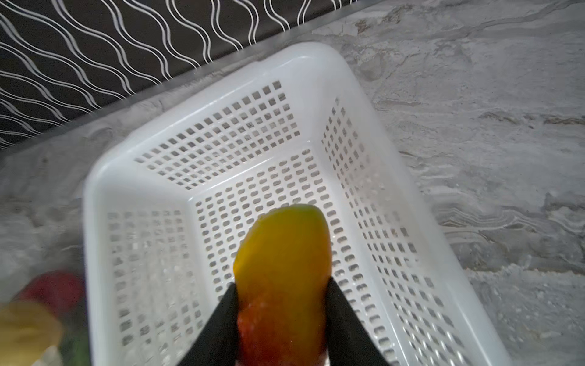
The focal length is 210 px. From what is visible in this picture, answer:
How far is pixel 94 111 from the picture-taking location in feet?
1.286

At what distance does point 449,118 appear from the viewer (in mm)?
226

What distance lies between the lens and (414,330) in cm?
16.4

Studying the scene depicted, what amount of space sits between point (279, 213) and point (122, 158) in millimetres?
188

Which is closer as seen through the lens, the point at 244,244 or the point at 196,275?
the point at 244,244

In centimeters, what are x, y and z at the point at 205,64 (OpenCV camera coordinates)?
(-12.8, -17.6, 34.2)

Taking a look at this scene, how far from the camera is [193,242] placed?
26.7cm

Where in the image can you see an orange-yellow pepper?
(285, 247)

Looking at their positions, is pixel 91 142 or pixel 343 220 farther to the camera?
pixel 91 142

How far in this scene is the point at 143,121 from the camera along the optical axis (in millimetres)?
339

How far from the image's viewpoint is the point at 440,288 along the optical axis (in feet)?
0.383

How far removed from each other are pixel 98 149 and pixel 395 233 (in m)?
0.459

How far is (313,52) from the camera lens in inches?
6.36

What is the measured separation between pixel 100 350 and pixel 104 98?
0.400 metres

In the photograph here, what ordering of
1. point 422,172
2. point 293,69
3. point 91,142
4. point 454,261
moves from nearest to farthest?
point 454,261
point 293,69
point 422,172
point 91,142

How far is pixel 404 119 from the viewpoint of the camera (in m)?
0.237

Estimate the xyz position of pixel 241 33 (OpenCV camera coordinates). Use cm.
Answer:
(-6.5, -21.2, 32.2)

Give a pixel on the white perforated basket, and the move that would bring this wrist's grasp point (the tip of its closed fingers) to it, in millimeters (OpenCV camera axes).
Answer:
(221,165), offset (-73, -64, 156)

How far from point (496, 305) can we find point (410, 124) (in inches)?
7.08
